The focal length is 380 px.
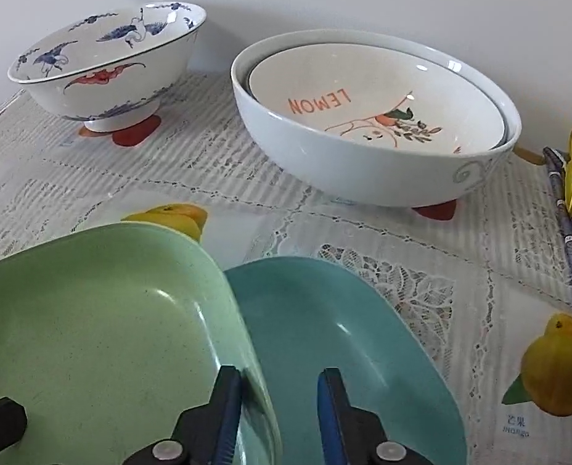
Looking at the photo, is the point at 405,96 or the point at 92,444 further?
the point at 405,96

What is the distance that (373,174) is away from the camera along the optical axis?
0.624ft

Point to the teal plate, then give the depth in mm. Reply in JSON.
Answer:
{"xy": [352, 357], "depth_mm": 167}

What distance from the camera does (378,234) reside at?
22.1cm

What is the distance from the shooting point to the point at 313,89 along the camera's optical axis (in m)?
0.30

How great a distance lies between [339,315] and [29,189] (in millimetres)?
258

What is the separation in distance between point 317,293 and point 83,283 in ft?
0.36

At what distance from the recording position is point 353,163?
0.19 metres

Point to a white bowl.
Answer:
(371, 141)

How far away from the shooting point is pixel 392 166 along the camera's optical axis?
0.18m

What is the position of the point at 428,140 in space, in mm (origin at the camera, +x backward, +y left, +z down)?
(-277, -110, -74)

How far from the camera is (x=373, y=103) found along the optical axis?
307 millimetres

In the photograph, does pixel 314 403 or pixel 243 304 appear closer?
pixel 314 403

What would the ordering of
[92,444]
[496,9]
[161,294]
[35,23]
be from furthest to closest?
[35,23]
[496,9]
[161,294]
[92,444]

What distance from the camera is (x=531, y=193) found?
0.27 m

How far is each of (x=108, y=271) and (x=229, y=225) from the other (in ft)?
0.28

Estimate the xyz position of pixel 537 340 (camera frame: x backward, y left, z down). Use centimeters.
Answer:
(-17.6, -14.4, 5.6)

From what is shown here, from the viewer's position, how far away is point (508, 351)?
0.17 meters

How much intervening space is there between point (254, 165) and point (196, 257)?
0.468ft
